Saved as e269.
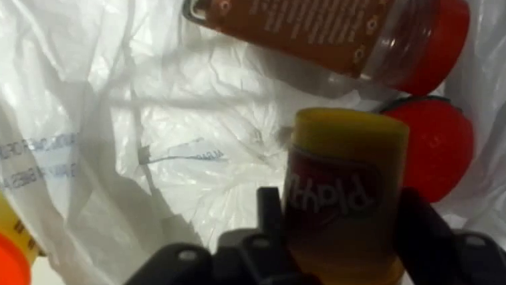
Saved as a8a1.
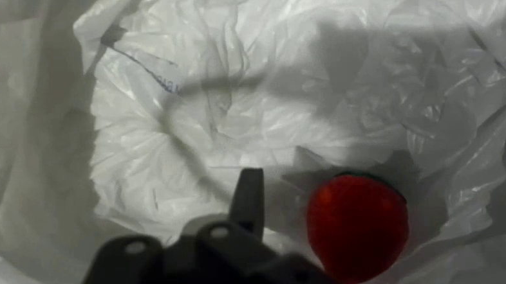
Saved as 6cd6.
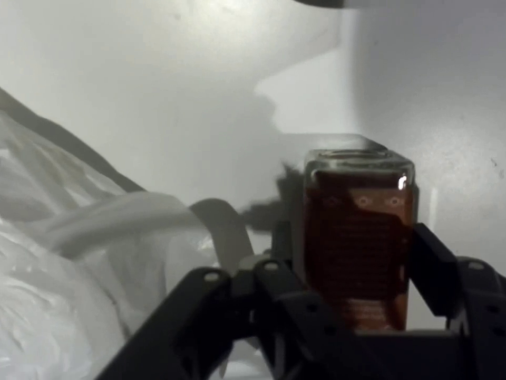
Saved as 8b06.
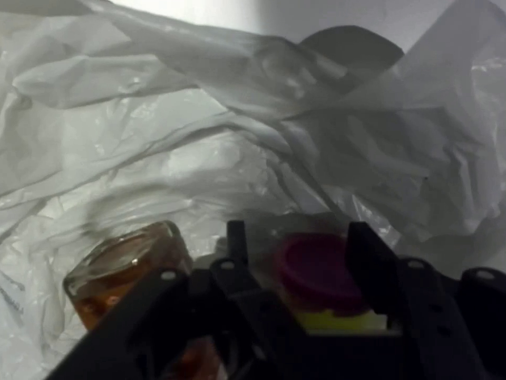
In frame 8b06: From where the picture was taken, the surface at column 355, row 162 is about 17.3 centimeters away.
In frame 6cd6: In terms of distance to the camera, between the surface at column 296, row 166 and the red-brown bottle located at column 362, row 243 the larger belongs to the surface at column 296, row 166.
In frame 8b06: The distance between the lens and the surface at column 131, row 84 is 16.3 centimeters.
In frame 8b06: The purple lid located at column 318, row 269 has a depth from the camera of 16.9 centimeters.
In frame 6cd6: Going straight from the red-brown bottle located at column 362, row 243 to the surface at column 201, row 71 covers 10.8 centimeters.
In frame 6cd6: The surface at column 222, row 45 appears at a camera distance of 18.0 centimeters.
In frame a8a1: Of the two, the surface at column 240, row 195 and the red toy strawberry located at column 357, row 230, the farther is the red toy strawberry located at column 357, row 230.
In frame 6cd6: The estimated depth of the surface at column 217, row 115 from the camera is 18.8 centimeters.
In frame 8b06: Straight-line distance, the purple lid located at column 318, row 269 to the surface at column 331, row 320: 2.2 centimeters.
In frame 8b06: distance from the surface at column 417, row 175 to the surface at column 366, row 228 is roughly 3.4 centimeters
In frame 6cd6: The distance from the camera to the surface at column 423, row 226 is 15.2 centimeters.
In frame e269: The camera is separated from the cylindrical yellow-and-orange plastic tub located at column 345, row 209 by 15.0 centimeters.
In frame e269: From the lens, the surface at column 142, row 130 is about 23.7 centimeters away.
